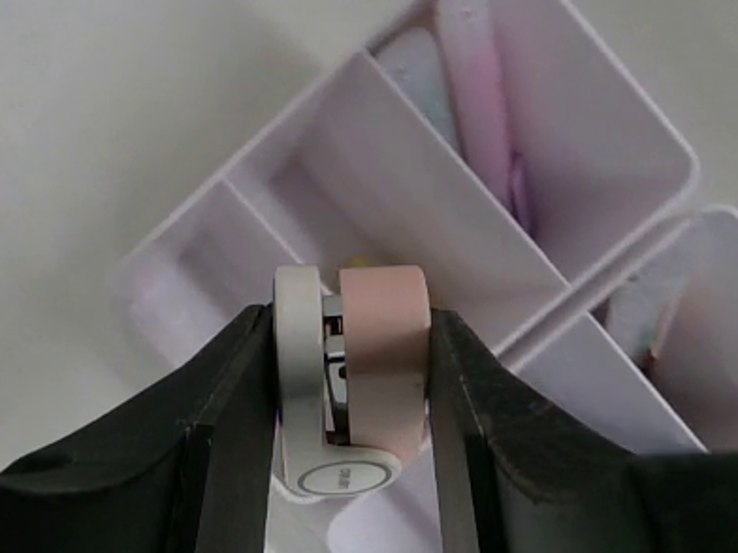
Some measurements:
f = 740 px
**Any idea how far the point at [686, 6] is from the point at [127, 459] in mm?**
Approx. 403 mm.

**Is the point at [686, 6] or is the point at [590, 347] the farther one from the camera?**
The point at [686, 6].

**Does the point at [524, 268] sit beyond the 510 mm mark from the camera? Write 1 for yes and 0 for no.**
0

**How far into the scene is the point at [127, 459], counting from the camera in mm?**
Approx. 75 mm.

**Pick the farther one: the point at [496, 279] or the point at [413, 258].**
The point at [413, 258].

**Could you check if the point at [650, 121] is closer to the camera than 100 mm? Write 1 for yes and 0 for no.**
0

